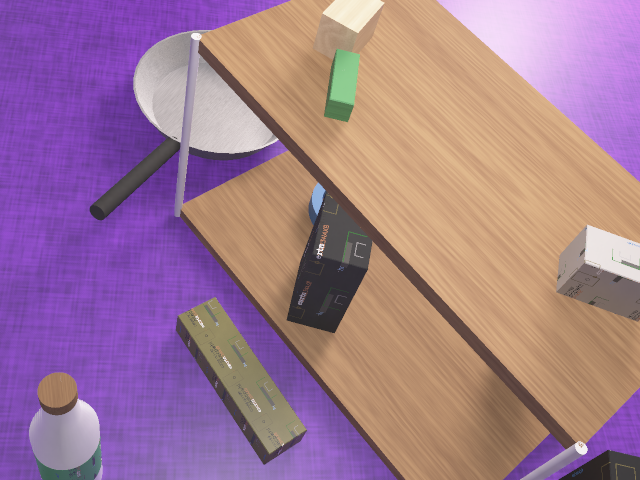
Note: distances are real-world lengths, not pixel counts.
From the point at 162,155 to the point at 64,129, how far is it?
0.522ft

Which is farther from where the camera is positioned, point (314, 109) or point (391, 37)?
point (391, 37)

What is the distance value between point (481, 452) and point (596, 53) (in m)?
0.845

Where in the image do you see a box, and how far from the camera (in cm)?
[329,269], 81.1 cm

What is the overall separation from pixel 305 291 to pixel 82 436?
30.1 centimetres

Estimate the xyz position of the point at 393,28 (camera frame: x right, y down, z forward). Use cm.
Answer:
(8.0, -23.0, 81.4)

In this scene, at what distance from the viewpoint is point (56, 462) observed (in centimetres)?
65.7

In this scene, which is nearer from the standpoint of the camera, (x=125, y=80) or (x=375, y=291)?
(x=375, y=291)

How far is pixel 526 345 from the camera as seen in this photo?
62.5 centimetres

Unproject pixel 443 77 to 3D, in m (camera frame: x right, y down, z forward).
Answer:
(0.130, -0.171, 0.788)

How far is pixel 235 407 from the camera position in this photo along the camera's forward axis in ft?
2.726

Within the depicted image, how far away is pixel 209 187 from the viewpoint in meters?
1.026

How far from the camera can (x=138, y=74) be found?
1.055 meters

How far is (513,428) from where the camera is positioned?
906mm

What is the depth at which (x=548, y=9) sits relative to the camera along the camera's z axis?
1428 mm

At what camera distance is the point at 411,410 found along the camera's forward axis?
0.889 meters

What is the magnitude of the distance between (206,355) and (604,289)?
435 mm

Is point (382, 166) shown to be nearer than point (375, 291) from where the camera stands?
Yes
